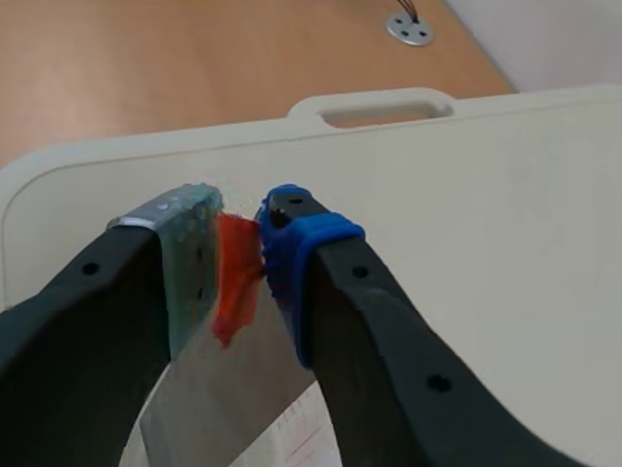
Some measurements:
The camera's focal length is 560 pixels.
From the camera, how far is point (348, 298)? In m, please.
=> 0.084 meters
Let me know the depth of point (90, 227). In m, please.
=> 0.293 meters
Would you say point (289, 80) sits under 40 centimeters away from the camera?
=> no
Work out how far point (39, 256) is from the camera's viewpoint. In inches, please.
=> 11.1 inches
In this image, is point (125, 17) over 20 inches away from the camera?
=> yes
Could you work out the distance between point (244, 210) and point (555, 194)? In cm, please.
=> 21.3 centimeters
